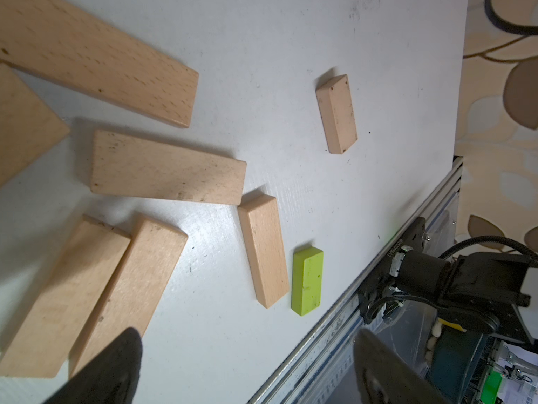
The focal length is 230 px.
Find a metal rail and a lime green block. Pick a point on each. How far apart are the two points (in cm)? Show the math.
Metal rail: at (345, 317), depth ≈ 31.7 cm
Lime green block: at (307, 280), depth ≈ 22.8 cm
Offset in the image plane ≈ 10.4 cm
Depth offset = 31.7 − 22.8 = 8.9 cm
Total distance = √(offset in the image plane² + depth offset²) = √(10.4² + 8.9²) = 13.7 cm
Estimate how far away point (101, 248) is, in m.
0.119
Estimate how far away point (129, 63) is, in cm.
11.2
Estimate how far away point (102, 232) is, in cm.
11.8
